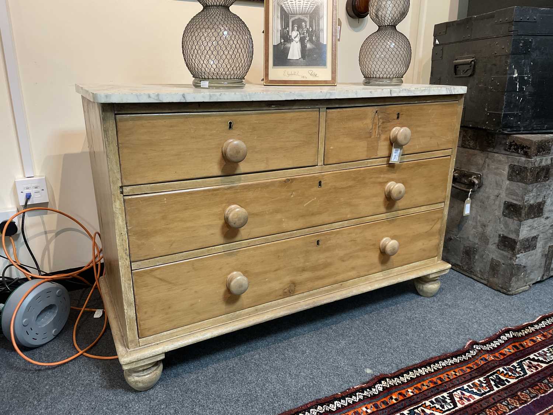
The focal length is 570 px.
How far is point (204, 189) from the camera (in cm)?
146.2
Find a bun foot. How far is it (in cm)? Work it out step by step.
Pixel: (143, 376)
Edge pixels: (127, 382), (162, 368)
Span in the image = √((162 - 127)² + (382 - 368)²) = 38 px
Actual span ≈ 10.2 cm
Distance = focal length · actual span / span in the image = 570 · 10.2 / 38 = 153.0 cm
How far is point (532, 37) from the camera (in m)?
1.837
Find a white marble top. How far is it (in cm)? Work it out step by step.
Pixel: (252, 91)
Edge pixels: (78, 91), (465, 91)
Span in the image = 465 - 78 = 387 px
Actual span ≈ 99.1 cm
Distance = focal length · actual span / span in the image = 570 · 99.1 / 387 = 146.0 cm
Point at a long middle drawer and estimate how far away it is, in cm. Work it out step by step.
Pixel: (275, 206)
Edge pixels: (129, 230), (447, 177)
Span in the image = √((447 - 129)² + (230 - 177)²) = 322 px
Actual span ≈ 88.3 cm
Distance = focal length · actual span / span in the image = 570 · 88.3 / 322 = 156.3 cm
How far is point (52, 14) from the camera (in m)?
1.769
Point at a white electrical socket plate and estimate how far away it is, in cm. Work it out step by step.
Pixel: (32, 189)
Edge pixels: (15, 187), (47, 192)
Span in the image = √((47 - 15)² + (192 - 187)²) = 32 px
Actual span ≈ 10.5 cm
Distance = focal length · actual span / span in the image = 570 · 10.5 / 32 = 187.0 cm
